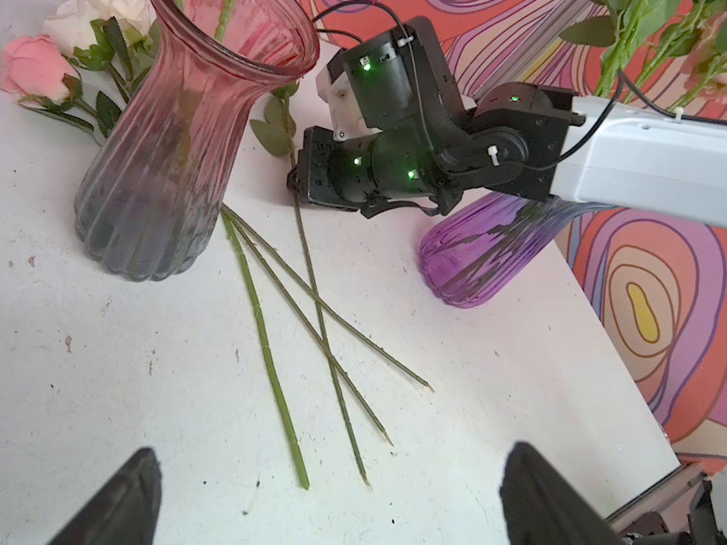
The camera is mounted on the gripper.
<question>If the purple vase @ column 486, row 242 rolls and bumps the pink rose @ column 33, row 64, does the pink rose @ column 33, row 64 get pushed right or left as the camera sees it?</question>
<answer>Left.</answer>
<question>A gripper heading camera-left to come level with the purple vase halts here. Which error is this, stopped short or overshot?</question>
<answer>Overshot.</answer>
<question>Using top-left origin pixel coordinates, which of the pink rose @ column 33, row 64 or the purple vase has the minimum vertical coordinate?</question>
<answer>The pink rose.</answer>
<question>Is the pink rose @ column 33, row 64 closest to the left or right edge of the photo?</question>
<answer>Left.</answer>
